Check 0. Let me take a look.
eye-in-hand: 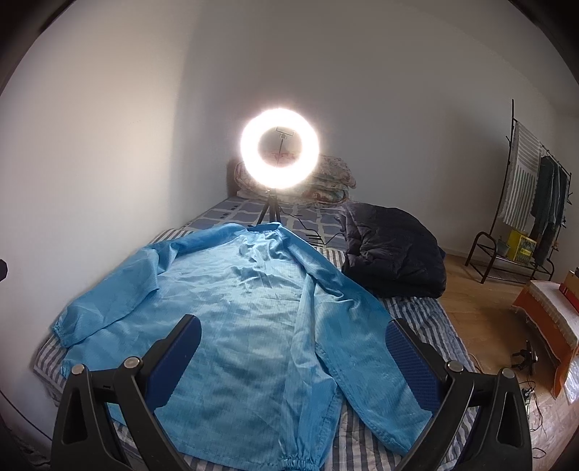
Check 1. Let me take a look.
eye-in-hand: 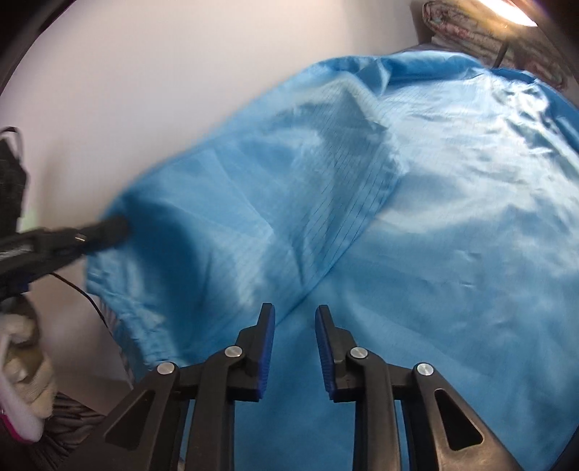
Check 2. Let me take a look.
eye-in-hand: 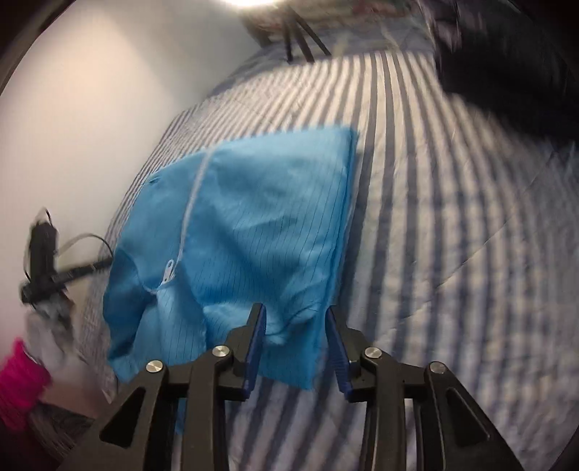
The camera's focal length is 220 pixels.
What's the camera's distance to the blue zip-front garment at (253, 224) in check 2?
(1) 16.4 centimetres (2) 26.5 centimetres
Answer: (1)
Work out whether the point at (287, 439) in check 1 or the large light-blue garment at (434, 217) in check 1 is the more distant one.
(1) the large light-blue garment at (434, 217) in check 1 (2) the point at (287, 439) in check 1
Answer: (1)
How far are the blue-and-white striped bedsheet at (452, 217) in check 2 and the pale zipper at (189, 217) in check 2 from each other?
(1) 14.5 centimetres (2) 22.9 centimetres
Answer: (2)
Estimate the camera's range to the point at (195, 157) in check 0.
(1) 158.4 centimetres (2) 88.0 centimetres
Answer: (2)
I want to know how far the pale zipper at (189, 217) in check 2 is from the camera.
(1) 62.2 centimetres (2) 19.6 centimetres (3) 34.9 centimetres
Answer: (2)
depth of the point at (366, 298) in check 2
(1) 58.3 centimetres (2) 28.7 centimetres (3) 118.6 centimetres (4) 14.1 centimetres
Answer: (4)
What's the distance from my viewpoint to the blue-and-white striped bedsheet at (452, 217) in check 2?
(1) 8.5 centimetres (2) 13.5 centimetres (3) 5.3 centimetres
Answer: (2)
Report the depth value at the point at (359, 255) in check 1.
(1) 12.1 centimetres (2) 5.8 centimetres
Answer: (1)
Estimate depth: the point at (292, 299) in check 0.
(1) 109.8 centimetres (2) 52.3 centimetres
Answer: (2)
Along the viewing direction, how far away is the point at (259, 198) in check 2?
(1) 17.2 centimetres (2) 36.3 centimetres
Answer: (1)
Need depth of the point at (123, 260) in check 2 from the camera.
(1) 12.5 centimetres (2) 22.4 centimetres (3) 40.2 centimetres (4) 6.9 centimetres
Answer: (2)
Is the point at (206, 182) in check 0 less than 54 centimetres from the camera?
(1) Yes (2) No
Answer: (2)
